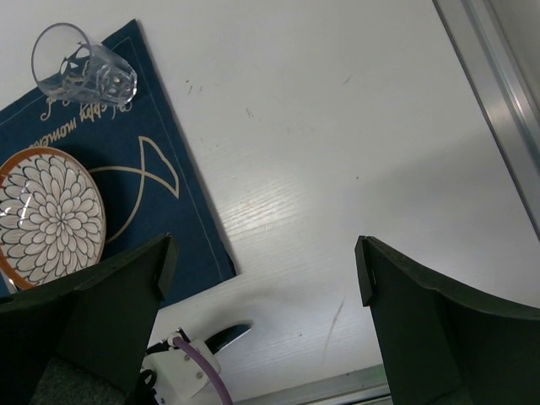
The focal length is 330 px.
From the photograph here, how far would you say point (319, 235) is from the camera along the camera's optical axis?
0.40 metres

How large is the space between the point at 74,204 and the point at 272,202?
29.0 centimetres

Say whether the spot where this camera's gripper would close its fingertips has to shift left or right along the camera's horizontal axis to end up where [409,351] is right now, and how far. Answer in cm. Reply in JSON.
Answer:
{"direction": "right", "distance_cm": 4.4}

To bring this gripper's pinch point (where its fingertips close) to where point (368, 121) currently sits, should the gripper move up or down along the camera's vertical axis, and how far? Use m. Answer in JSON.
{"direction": "up", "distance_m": 0.108}

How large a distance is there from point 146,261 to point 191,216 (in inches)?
12.30

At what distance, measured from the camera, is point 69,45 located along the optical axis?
1.281ft

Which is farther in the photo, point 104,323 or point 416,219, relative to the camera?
point 416,219

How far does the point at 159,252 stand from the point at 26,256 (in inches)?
18.84

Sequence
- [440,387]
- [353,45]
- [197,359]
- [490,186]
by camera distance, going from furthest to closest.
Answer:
1. [353,45]
2. [490,186]
3. [197,359]
4. [440,387]

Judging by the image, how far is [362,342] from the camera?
39.2 cm

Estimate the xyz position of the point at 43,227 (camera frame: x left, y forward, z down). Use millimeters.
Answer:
(347, 485, 40)

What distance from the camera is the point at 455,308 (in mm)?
71

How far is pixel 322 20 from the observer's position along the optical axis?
15.08 inches

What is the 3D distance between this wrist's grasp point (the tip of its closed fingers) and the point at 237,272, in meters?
0.29

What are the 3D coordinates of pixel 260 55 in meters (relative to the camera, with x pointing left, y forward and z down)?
(0.021, 0.403, -0.177)

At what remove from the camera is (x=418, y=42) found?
36.0 cm

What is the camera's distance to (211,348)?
0.43m

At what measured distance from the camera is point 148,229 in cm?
44.9

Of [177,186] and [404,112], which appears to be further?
[177,186]

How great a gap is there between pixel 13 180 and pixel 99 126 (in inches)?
5.95

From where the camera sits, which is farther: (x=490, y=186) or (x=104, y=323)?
(x=490, y=186)

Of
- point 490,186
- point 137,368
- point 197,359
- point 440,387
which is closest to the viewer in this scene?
point 440,387

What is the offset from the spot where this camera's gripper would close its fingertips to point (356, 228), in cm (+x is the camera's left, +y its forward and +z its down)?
(-9.8, 23.8, 1.4)

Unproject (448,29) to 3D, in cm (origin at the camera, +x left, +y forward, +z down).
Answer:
(-18.5, 35.4, -18.4)

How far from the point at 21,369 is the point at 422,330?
0.09 m

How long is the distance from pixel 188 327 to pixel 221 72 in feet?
1.11

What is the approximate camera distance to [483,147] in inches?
13.81
